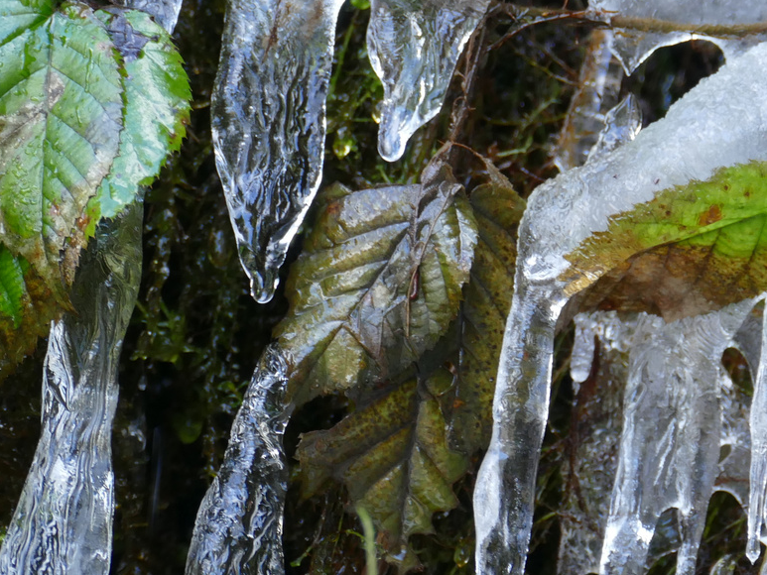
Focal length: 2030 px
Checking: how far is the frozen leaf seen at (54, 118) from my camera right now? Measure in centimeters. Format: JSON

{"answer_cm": 43}

